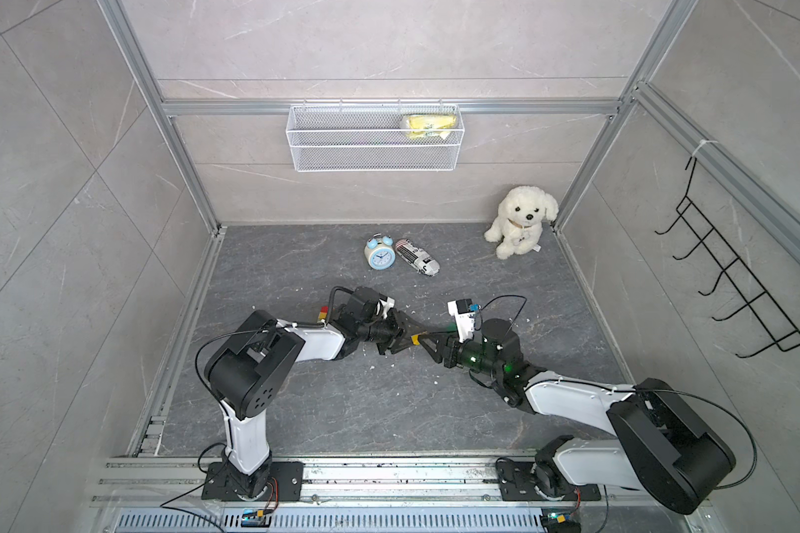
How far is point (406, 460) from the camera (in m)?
0.785
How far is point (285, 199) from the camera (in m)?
1.186
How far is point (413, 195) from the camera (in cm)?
118.2
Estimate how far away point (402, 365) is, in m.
0.918
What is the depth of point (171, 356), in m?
0.983
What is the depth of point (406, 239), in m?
1.155
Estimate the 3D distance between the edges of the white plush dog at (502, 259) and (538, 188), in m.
0.238
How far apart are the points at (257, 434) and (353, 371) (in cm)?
34.4
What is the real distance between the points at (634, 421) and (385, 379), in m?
0.542
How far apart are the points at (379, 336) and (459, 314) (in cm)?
18.2
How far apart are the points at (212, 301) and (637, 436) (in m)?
0.988
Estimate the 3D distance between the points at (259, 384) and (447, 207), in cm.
90.5
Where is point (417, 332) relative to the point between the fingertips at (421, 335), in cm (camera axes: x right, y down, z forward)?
-1.4, -1.7, -4.1
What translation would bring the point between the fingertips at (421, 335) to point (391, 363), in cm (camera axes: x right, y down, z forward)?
-7.0, 7.9, 3.6
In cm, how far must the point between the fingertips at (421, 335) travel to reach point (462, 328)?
13.1
